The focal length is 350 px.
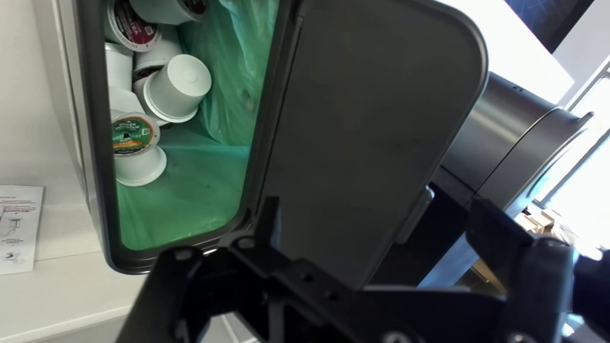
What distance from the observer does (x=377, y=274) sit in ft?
1.314

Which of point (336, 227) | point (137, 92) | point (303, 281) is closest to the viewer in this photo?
point (303, 281)

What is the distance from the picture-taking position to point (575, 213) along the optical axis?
3189mm

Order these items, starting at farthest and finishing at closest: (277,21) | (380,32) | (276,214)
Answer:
(277,21) > (380,32) > (276,214)

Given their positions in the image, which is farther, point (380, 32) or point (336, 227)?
point (336, 227)

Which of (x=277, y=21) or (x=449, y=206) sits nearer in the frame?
(x=277, y=21)

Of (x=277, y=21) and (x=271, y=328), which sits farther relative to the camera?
(x=277, y=21)

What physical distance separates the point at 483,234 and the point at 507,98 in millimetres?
315

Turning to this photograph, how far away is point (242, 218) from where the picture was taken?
314mm

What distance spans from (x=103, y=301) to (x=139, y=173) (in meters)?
0.249

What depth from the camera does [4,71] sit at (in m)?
0.317

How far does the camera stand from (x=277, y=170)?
26.9cm

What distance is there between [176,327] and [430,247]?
31.6cm

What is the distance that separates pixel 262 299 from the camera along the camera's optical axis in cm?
10.2

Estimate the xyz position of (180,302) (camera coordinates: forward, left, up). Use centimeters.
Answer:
(8.7, 3.2, -3.2)

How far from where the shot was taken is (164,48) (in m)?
0.306

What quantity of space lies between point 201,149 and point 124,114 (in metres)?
0.072

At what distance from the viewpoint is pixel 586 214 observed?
3.132 m

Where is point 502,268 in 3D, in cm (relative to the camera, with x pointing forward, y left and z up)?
(13.2, -7.3, -3.6)

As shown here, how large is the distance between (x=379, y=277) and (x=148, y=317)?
0.348 meters

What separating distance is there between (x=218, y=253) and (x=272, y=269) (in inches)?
1.21

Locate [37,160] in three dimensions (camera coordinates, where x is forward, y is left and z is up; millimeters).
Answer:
(380, 293, 14)

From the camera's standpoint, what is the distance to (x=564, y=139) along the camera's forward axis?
357mm
